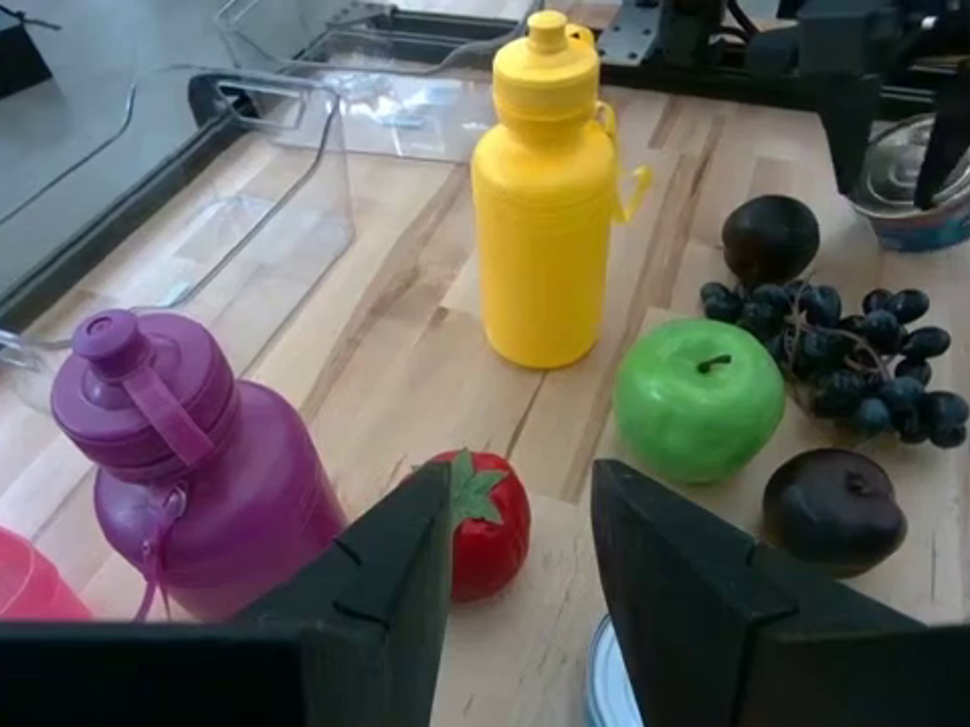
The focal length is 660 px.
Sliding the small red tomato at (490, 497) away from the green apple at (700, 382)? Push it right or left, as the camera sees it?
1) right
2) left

2) left

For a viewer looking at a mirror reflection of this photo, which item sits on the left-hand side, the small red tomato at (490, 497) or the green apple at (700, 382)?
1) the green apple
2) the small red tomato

1) the green apple

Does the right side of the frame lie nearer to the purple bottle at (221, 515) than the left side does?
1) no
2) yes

1) no

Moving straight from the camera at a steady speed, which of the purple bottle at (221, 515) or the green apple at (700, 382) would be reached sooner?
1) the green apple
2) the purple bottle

2) the purple bottle

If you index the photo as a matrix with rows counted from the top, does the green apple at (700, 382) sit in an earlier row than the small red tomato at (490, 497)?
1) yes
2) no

1) yes

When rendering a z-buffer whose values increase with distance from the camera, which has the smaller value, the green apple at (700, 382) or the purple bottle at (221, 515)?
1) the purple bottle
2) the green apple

1) the purple bottle

